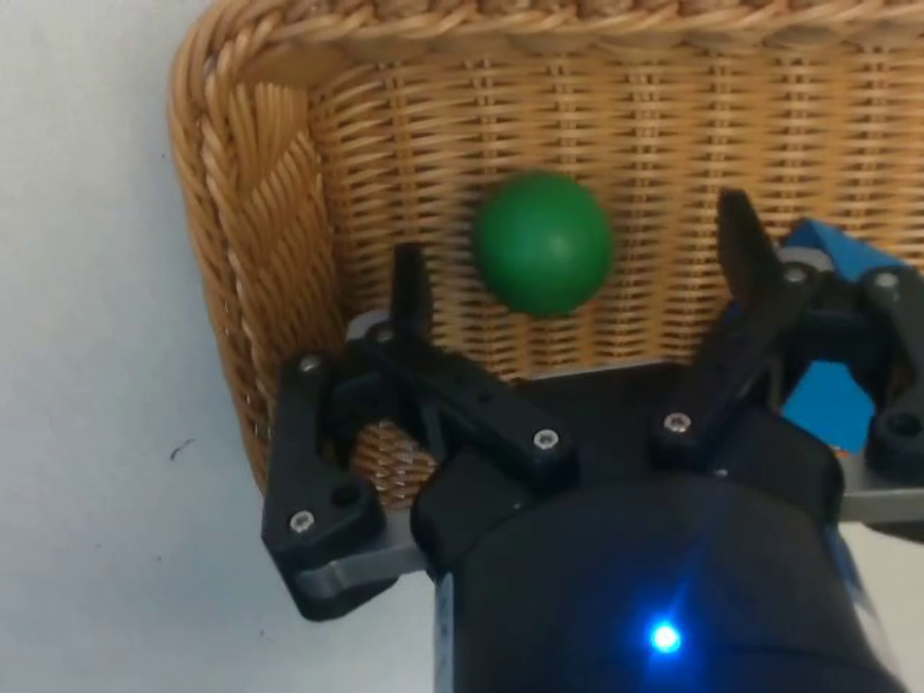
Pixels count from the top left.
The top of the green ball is 1.8 in above the table.
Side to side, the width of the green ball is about 1.7 in.
